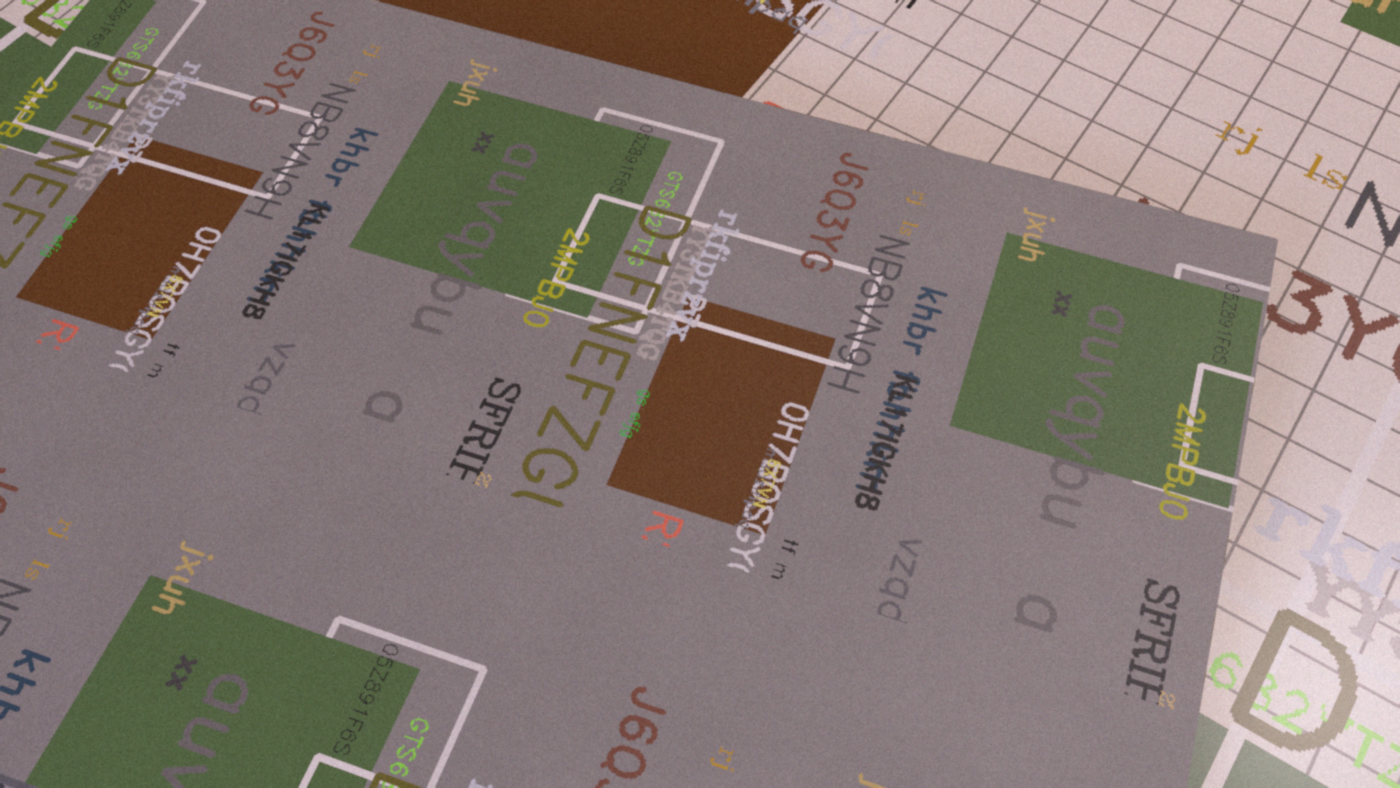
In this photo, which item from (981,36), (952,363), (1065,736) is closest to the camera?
(1065,736)

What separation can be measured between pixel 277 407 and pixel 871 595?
9.4 cm

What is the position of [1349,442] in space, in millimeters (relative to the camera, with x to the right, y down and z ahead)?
(104, 8, 223)

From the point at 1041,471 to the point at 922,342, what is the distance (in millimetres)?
28

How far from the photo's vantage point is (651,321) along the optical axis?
0.221 m

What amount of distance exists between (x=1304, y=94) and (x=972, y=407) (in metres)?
0.105

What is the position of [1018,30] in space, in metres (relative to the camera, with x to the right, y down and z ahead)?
(0.062, -0.071, 0.271)

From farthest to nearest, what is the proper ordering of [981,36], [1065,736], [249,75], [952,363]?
[981,36]
[249,75]
[952,363]
[1065,736]

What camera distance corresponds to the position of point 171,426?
0.211 m

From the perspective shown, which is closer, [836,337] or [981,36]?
[836,337]

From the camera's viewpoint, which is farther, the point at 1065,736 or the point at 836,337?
the point at 836,337

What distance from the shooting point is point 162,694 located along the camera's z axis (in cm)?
18.9

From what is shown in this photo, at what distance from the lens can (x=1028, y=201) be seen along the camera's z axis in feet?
0.770

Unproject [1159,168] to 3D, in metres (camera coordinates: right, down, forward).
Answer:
(0.083, -0.041, 0.253)

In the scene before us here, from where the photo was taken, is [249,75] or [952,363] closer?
[952,363]

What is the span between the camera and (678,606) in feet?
0.643

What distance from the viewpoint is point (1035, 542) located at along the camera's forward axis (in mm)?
202

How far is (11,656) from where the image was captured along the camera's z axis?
0.191 meters

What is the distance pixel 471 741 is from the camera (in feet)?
0.609

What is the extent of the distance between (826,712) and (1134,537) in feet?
0.174

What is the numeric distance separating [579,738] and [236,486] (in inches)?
2.54

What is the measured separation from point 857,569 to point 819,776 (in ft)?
0.100

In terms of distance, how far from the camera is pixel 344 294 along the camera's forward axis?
0.224m
